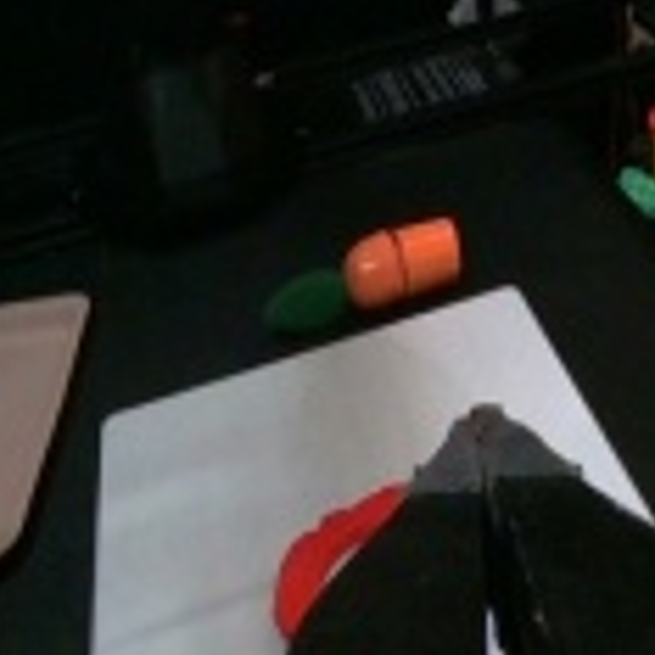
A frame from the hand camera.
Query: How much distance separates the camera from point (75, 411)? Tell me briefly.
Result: The distance from the camera to point (75, 411) is 56.2 centimetres.
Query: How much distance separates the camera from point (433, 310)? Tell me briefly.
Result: The distance from the camera to point (433, 310) is 56.7 centimetres.
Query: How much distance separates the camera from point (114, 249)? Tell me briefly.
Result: The distance from the camera to point (114, 249) is 70.9 centimetres.
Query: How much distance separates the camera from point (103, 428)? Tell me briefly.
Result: The distance from the camera to point (103, 428) is 54.0 centimetres.
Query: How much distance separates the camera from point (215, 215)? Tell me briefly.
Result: The distance from the camera to point (215, 215) is 71.2 centimetres.
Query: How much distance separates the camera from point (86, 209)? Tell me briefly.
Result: The distance from the camera to point (86, 209) is 74.8 centimetres.
